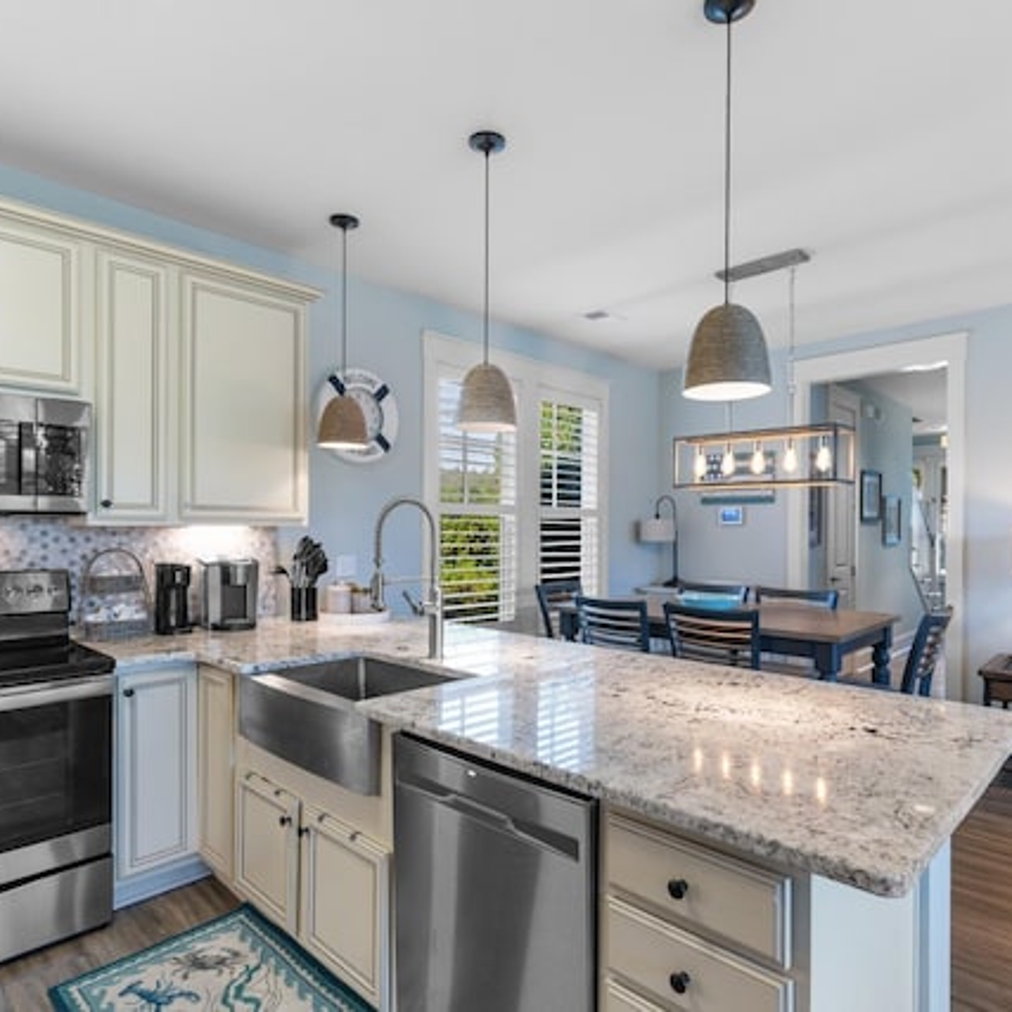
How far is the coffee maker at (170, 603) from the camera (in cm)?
281.8
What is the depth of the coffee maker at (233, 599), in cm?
292.4
